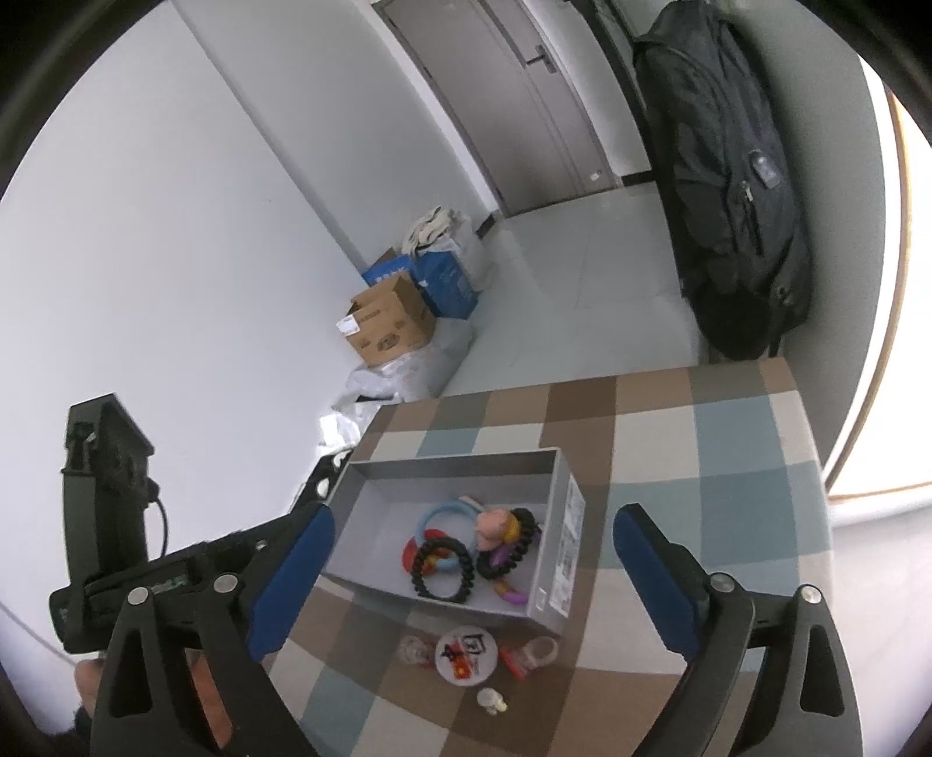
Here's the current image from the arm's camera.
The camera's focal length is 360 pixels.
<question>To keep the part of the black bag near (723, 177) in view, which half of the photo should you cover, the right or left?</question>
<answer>Left</answer>
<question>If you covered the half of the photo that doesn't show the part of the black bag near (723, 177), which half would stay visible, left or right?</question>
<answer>Right</answer>
